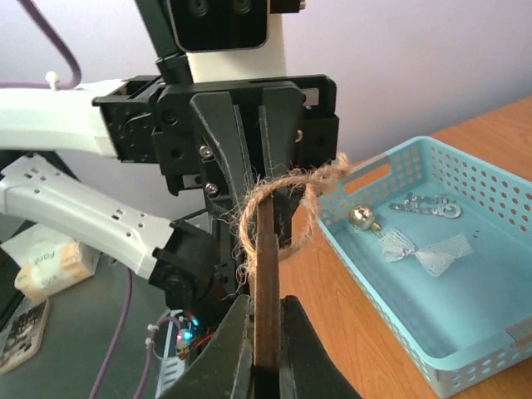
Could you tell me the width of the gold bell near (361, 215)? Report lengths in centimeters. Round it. 4 cm
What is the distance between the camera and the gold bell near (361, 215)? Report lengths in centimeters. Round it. 48 cm
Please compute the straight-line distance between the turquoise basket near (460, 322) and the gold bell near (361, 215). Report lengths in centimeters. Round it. 19 cm
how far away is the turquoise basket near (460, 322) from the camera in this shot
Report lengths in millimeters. 337 mm
